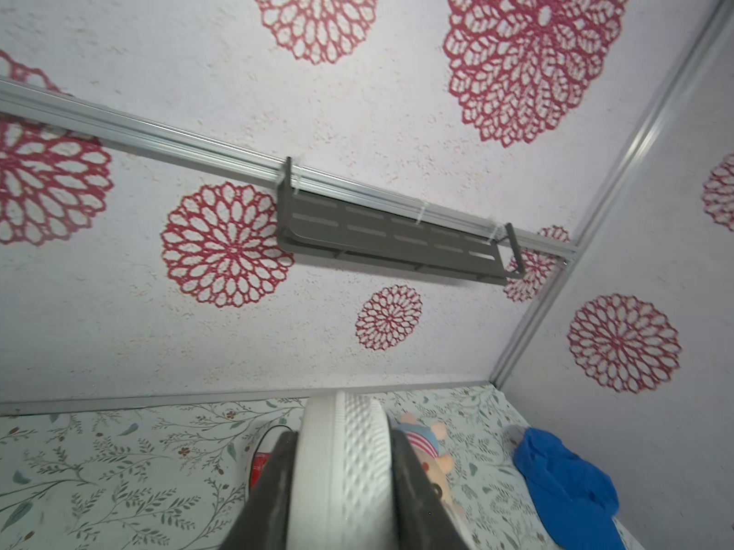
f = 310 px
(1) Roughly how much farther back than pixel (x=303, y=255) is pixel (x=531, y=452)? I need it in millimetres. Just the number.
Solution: 149
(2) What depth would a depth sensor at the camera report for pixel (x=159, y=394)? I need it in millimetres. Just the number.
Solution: 533
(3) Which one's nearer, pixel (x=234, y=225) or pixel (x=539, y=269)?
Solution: pixel (x=234, y=225)
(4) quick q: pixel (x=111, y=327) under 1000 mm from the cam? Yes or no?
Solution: yes
